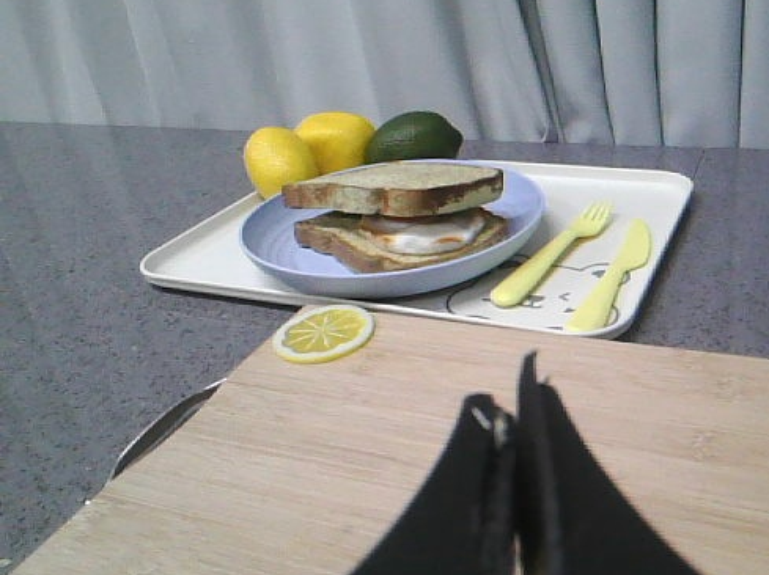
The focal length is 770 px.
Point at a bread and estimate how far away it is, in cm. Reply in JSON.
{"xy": [397, 189], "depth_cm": 50.5}
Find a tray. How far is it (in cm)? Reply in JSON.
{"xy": [200, 260], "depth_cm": 59.8}
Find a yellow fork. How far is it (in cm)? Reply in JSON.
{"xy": [508, 294], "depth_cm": 49.9}
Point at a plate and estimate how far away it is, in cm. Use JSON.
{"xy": [288, 255], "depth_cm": 56.8}
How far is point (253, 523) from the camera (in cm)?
32.6
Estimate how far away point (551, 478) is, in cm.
8.6
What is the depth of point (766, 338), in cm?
44.8
